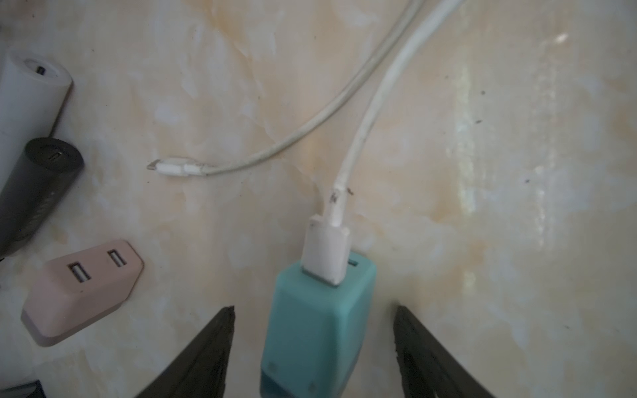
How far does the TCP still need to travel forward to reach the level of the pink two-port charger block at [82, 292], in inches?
0.9

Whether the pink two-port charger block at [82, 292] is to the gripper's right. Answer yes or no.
No

